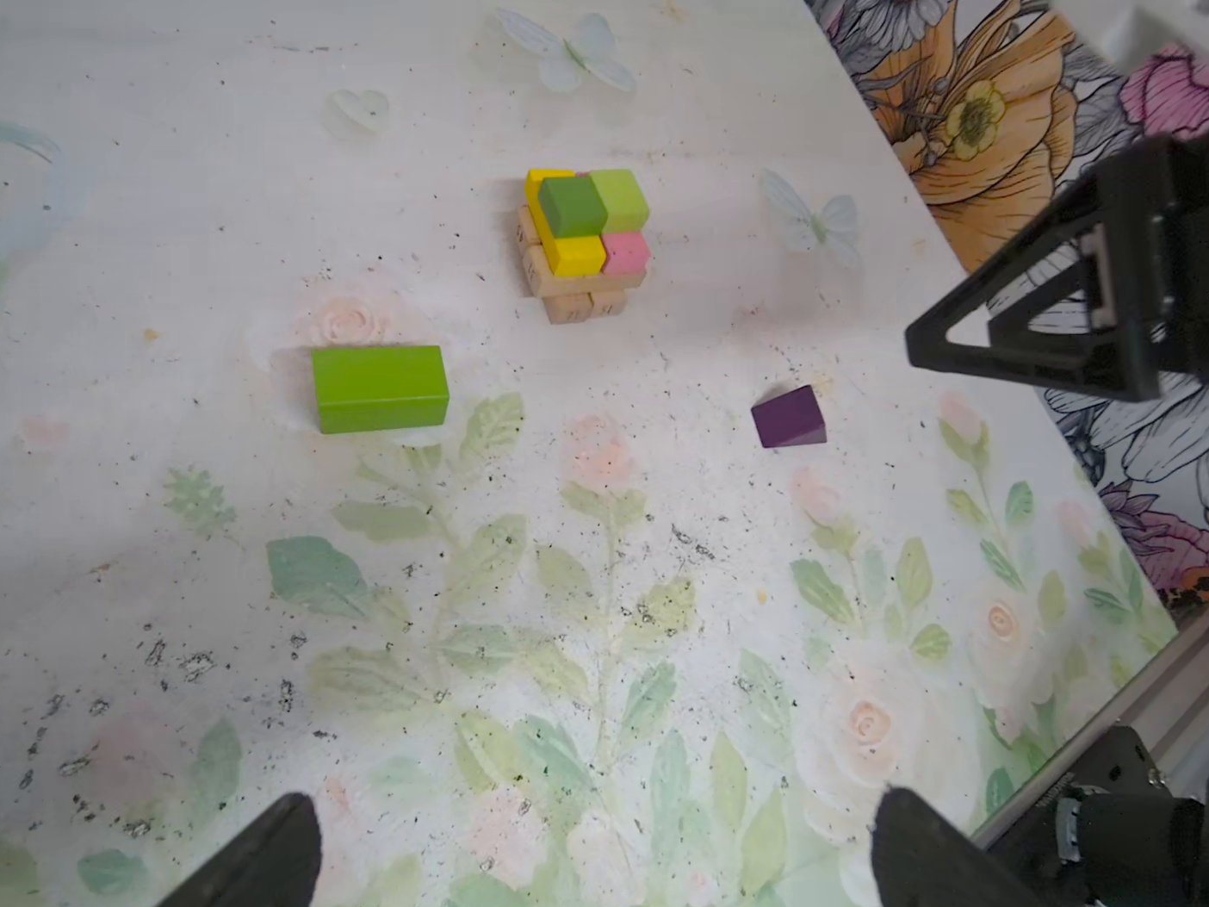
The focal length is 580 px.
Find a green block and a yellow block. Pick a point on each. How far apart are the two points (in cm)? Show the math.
Green block: pixel (612, 181), depth ≈ 34.2 cm
Yellow block: pixel (578, 256), depth ≈ 33.5 cm
Difference across the image ≈ 4.8 cm
Depth difference = 34.2 − 33.5 = 0.7 cm
Total distance = √(difference across the image² + depth difference²) = √(4.8² + 0.7²) = 4.9 cm
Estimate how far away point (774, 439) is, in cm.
39.0
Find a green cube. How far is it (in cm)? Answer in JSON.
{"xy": [382, 389], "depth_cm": 27.9}
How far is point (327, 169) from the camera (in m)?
0.345
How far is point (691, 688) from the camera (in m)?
0.315
